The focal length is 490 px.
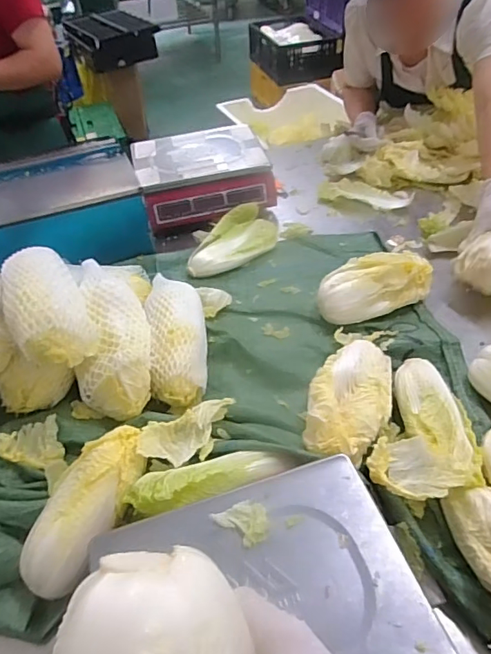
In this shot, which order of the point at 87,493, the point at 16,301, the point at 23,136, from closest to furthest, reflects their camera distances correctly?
1. the point at 87,493
2. the point at 16,301
3. the point at 23,136

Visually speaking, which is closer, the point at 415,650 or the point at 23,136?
the point at 415,650

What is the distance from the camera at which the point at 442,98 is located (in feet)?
3.965

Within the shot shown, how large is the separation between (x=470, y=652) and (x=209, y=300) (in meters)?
0.611

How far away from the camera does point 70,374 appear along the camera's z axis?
73.2cm

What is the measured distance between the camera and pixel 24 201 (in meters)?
0.932

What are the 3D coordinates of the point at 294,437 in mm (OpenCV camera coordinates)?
(65, 147, 650)

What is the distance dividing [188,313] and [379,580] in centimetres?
45.9

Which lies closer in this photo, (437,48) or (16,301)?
(16,301)

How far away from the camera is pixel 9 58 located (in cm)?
120.7

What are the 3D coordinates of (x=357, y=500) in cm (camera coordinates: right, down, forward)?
(11.7, 18.1, 51.1)

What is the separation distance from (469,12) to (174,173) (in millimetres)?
732

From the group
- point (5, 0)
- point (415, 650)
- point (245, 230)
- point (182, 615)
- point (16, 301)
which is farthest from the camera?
point (5, 0)

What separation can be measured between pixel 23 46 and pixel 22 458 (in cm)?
106.9

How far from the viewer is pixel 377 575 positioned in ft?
1.524

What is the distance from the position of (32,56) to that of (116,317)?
900 millimetres

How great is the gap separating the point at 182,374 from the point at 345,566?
0.330 meters

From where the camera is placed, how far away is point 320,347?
80.1cm

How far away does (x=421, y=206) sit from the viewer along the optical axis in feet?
3.816

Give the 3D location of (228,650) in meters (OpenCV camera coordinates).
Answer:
(-0.009, 0.172, 0.259)

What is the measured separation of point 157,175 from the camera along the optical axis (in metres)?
1.052

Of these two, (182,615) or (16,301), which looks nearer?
(182,615)

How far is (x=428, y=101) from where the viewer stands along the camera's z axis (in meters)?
1.245
